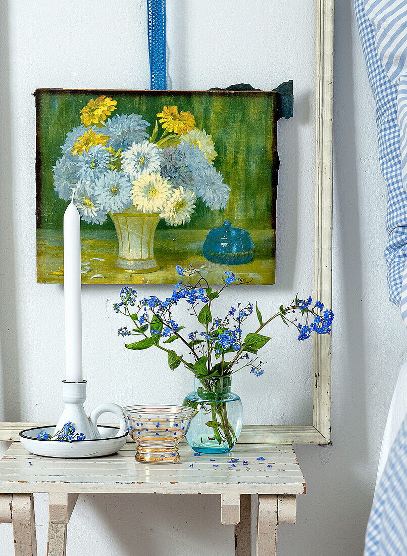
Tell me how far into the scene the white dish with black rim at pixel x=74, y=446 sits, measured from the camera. about 100.0 centimetres
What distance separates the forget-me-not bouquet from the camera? about 103.5 centimetres
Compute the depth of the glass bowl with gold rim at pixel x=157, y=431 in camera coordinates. about 99.9 centimetres
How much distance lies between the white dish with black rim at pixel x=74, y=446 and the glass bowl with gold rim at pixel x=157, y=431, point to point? about 10.7 centimetres
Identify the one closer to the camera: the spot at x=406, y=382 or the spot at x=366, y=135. the spot at x=406, y=382
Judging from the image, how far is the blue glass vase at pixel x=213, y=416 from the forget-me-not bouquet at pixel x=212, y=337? about 10.3 centimetres
